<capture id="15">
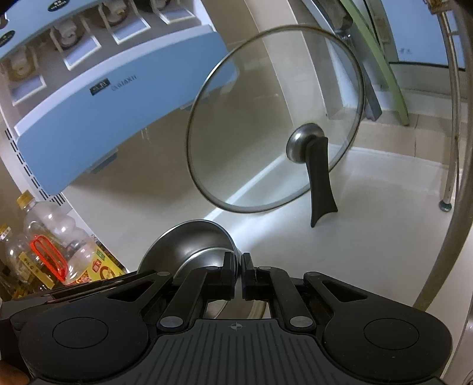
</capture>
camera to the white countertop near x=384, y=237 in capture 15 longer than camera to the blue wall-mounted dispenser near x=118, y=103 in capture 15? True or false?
True

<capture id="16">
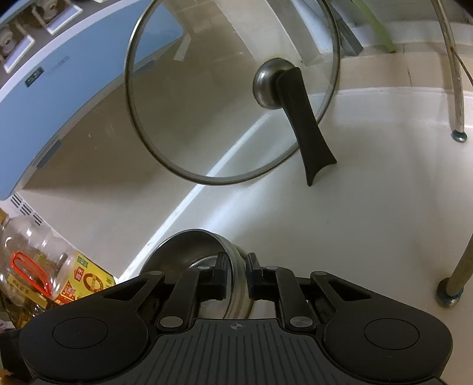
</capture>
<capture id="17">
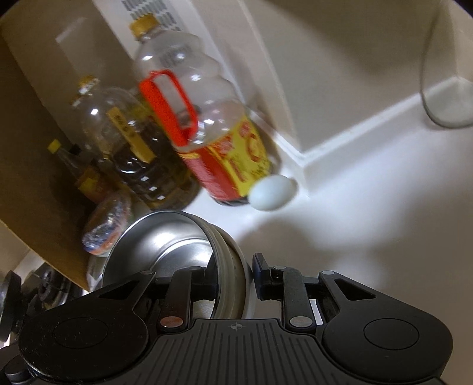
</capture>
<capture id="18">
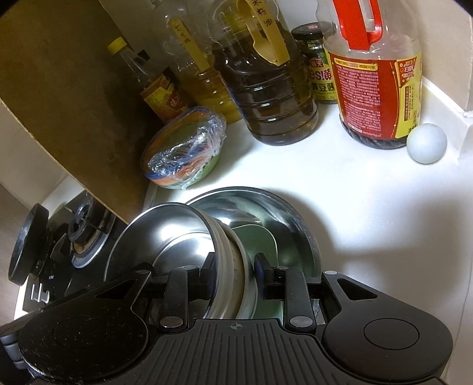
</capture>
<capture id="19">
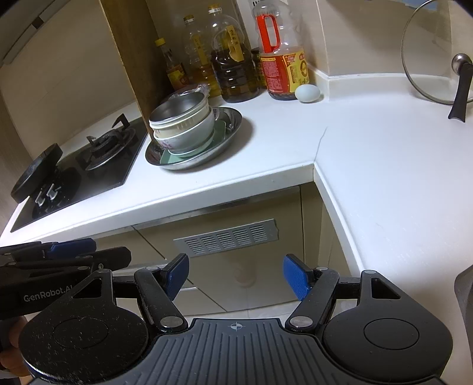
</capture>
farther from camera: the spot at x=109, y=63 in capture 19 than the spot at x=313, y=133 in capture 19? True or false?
True

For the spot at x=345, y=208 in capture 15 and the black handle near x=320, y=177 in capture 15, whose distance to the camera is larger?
Of the spot at x=345, y=208 in capture 15 and the black handle near x=320, y=177 in capture 15, the one sitting further away is the spot at x=345, y=208 in capture 15.

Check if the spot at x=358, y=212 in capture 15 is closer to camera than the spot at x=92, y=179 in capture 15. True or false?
False

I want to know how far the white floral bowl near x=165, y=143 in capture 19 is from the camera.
Measured from the camera, the white floral bowl near x=165, y=143 in capture 19 is 376 mm away.

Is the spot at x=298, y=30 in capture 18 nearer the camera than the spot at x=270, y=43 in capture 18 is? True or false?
False

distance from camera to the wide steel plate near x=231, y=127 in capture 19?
Along the camera's viewing axis, the wide steel plate near x=231, y=127 in capture 19 is 421 mm out.

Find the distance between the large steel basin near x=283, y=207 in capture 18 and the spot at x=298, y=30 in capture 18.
Measured in 3D, the distance from the large steel basin near x=283, y=207 in capture 18 to the spot at x=298, y=30 in capture 18 is 249 mm.

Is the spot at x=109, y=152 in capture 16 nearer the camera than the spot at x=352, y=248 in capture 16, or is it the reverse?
Looking at the spot at x=109, y=152 in capture 16 and the spot at x=352, y=248 in capture 16, the camera sits closer to the spot at x=352, y=248 in capture 16.

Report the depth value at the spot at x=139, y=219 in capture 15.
From where the picture was taken, the spot at x=139, y=219 in capture 15 is about 335 mm away.

